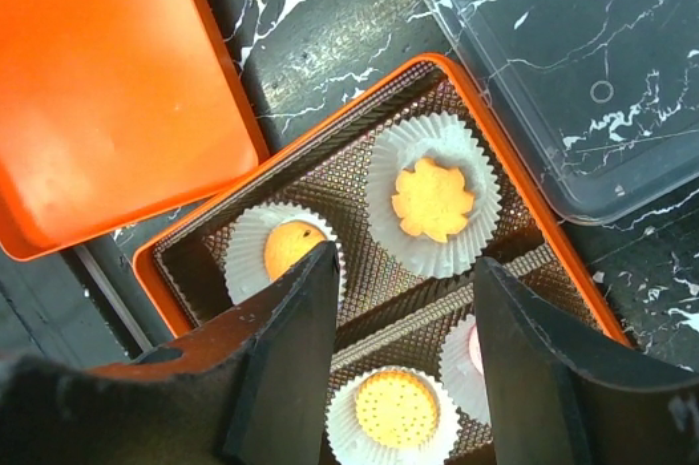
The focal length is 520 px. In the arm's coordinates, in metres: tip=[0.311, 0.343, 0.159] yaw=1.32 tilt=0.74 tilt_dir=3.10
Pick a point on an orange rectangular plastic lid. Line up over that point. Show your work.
Orange rectangular plastic lid: pixel (116, 120)
Going straight down, the gripper lands at: (450, 199)
Error right in the picture ≈ -0.214 m
Error up in the picture ≈ 0.044 m
Picture right, in the arm's axes = (cos(yaw), sin(yaw)) = (cos(1.32), sin(1.32)) = (0.248, 0.969)
Picture up, in the arm's axes = (-sin(yaw), cos(yaw)) = (-0.969, 0.248)
Move = error right × picture right + error up × picture up = -0.214 × (0.248, 0.969) + 0.044 × (-0.969, 0.248) = (-0.096, -0.196) m
Target = tip + move = (0.311, 0.343) + (-0.096, -0.196) = (0.215, 0.147) m
Distance to move = √((-0.096)² + (-0.196)²) = 0.218 m
Lined up before moving (within 0.02 m)? 0.218 ≥ 0.02, so no
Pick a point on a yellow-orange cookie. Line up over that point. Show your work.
Yellow-orange cookie: pixel (396, 405)
Going straight down, the gripper lands at: (450, 199)
Error right in the picture ≈ -0.031 m
Error up in the picture ≈ -0.120 m
Picture right, in the arm's axes = (cos(yaw), sin(yaw)) = (cos(1.32), sin(1.32)) = (0.248, 0.969)
Picture up, in the arm's axes = (-sin(yaw), cos(yaw)) = (-0.969, 0.248)
Move = error right × picture right + error up × picture up = -0.031 × (0.248, 0.969) + (-0.120) × (-0.969, 0.248) = (0.109, -0.060) m
Target = tip + move = (0.311, 0.343) + (0.109, -0.060) = (0.420, 0.283) m
Distance to move = √(0.109² + (-0.060)²) = 0.124 m
Lined up before moving (within 0.02 m)? 0.124 ≥ 0.02, so no
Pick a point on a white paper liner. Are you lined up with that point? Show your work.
White paper liner: pixel (437, 136)
Going straight down, the gripper lands at: (450, 199)
Error right in the picture ≈ -0.006 m
Error up in the picture ≈ 0.032 m
Picture right, in the arm's axes = (cos(yaw), sin(yaw)) = (cos(1.32), sin(1.32)) = (0.248, 0.969)
Picture up, in the arm's axes = (-sin(yaw), cos(yaw)) = (-0.969, 0.248)
Move = error right × picture right + error up × picture up = -0.006 × (0.248, 0.969) + 0.032 × (-0.969, 0.248) = (-0.032, 0.002) m
Target = tip + move = (0.311, 0.343) + (-0.032, 0.002) = (0.279, 0.345) m
Distance to move = √((-0.032)² + 0.002²) = 0.032 m
Lined up (within 0.02 m)? 0.032 ≥ 0.02, so no
